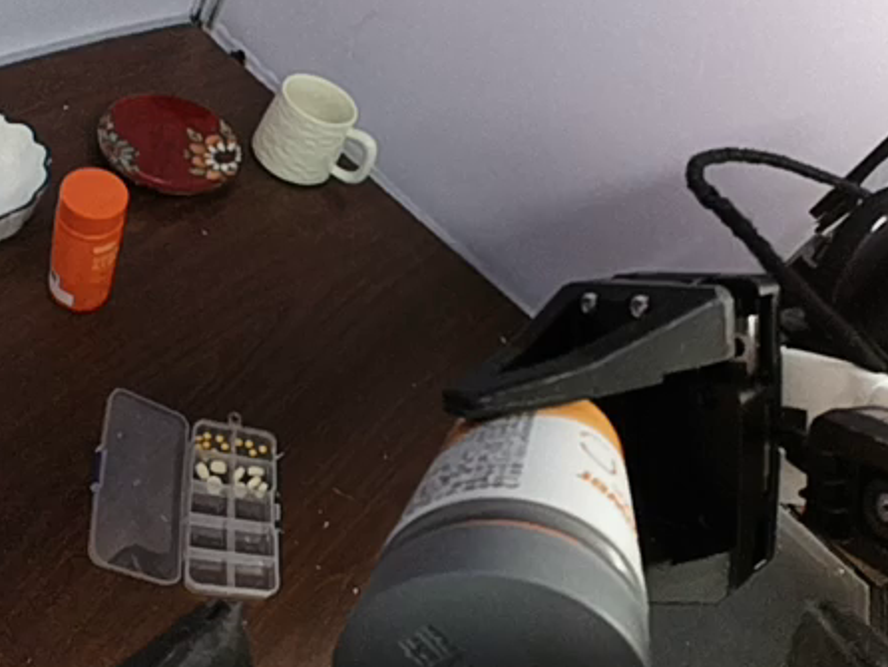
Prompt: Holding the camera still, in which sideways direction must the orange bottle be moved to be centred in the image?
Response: right

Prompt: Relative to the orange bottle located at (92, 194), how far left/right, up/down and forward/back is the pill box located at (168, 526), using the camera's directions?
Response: right by 63 mm, down by 226 mm, back by 10 mm

